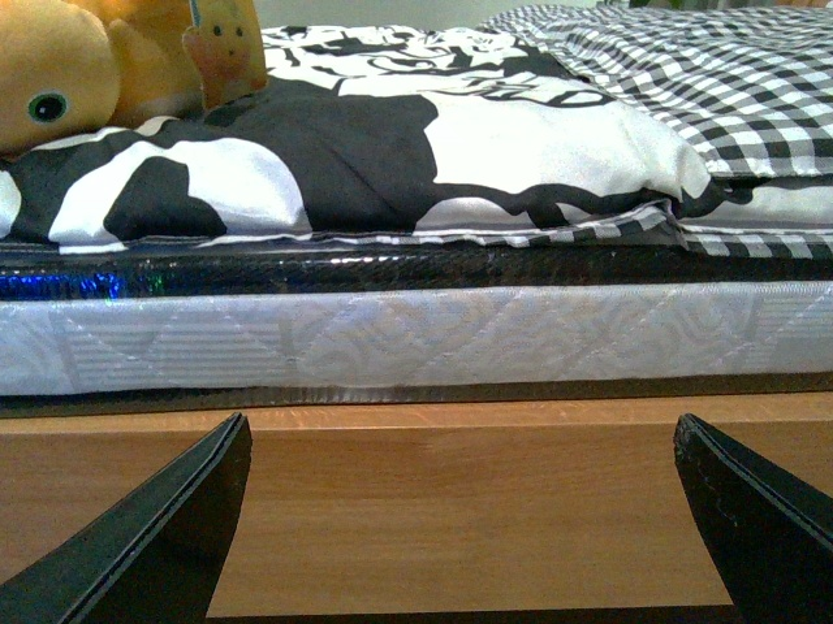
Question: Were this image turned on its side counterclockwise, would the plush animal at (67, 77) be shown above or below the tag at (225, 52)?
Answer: below

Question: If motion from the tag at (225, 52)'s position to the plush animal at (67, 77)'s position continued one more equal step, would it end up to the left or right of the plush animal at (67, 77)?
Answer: left

